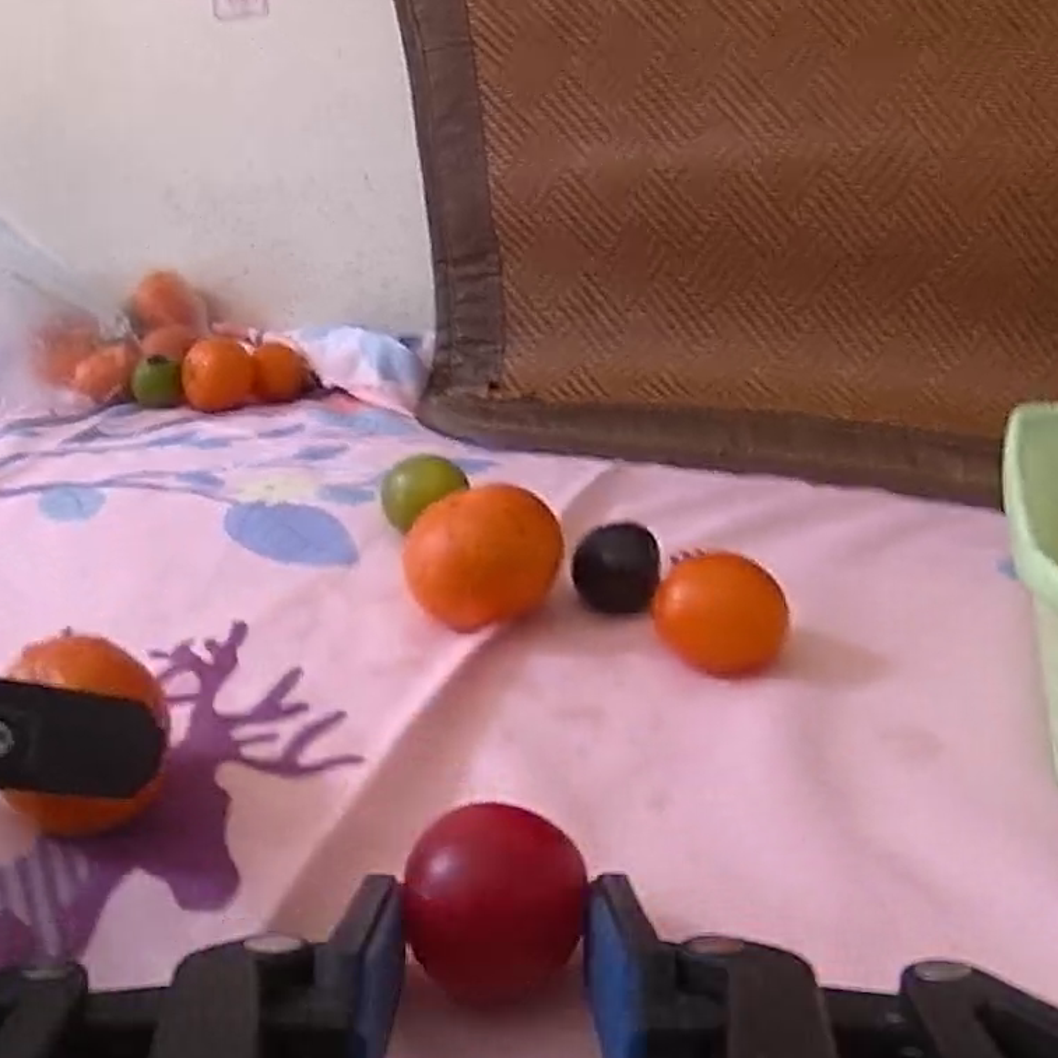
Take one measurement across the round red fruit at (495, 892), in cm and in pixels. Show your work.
Physical size ≈ 2.9 cm
Opposite edges: (495, 802), (495, 1009)
Size in pixels = 1009 - 802 = 207 px
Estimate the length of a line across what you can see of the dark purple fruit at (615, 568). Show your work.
Physical size ≈ 2.5 cm
Opposite edges: (615, 522), (615, 617)
Size in pixels = 617 - 522 = 95 px
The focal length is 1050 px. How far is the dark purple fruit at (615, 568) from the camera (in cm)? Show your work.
Distance = focal length * physical size / size in pixels = 1050 * 2.5 / 95 = 27.6 cm
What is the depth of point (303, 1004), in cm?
9.3
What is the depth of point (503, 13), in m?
0.412
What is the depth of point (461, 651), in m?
0.248
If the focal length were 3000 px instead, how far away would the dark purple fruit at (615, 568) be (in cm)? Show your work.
Distance = focal length * physical size / size in pixels = 3000 * 2.5 / 95 = 78.9 cm
